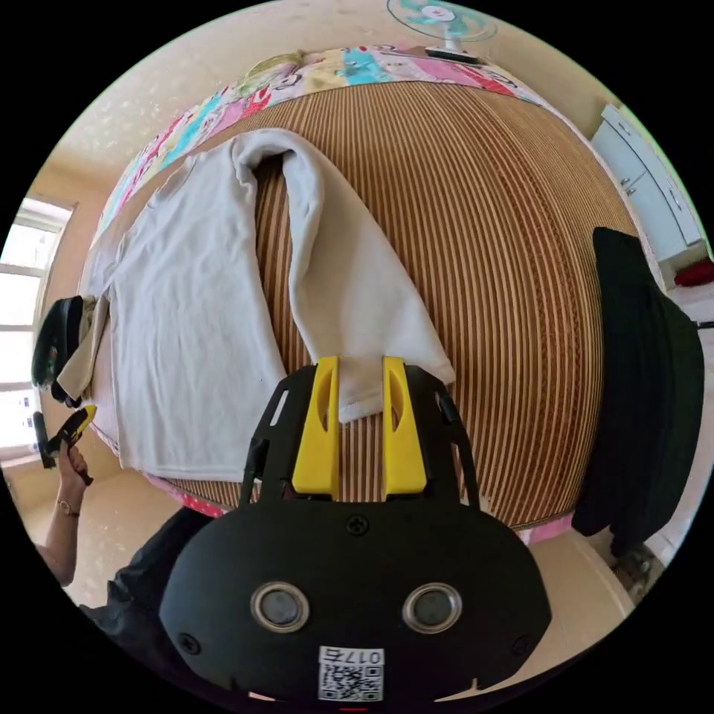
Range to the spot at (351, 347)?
143 mm
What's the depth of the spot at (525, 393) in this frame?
129 mm
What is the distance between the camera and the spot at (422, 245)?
141 mm
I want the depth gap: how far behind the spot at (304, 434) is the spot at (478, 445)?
63 mm
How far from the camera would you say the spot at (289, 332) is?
165 mm
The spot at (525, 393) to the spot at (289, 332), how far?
194 mm
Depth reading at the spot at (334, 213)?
138 mm
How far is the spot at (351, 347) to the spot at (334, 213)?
108 mm
